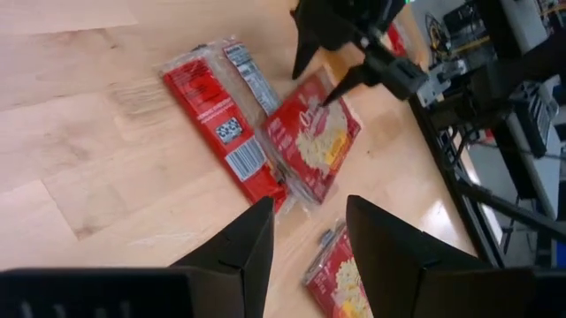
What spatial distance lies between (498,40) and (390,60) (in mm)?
652

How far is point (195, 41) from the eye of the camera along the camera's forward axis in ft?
0.908

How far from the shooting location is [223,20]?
0.305 meters

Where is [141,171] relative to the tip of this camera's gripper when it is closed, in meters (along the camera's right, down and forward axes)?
(-0.120, -0.011, 0.109)

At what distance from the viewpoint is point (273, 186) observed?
28.0 centimetres

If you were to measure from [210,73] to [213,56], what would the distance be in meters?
0.021

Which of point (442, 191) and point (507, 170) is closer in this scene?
point (442, 191)

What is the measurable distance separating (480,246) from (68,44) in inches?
27.44

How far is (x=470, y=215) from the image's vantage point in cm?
54.9

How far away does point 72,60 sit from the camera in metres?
0.207

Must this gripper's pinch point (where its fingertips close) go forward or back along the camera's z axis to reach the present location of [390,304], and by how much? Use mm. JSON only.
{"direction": "back", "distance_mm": 38}

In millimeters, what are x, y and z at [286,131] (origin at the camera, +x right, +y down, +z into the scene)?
(2, -32, 296)

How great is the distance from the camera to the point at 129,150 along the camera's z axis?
0.216m

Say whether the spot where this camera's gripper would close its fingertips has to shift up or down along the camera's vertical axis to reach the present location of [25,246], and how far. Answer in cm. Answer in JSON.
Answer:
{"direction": "down", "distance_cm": 3.2}

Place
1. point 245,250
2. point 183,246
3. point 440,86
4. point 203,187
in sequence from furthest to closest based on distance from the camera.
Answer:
point 440,86
point 203,187
point 183,246
point 245,250

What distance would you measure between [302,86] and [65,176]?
9.33 inches

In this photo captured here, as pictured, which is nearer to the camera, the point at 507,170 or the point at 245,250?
the point at 245,250

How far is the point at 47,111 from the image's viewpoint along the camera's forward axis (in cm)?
19.0

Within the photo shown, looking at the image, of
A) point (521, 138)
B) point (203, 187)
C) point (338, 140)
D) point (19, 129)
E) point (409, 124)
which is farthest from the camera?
point (521, 138)

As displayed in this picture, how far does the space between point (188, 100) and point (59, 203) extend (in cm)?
11.9

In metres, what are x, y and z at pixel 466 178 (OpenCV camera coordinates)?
(0.339, 0.032, 0.532)

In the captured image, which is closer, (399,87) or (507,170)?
(399,87)

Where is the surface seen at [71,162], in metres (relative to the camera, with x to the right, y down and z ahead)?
(-0.145, 0.000, 0.192)

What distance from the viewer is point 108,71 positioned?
0.220 meters

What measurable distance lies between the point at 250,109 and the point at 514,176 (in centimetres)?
85.9

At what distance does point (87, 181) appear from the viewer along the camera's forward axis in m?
0.195

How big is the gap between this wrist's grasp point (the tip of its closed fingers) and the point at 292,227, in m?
0.192
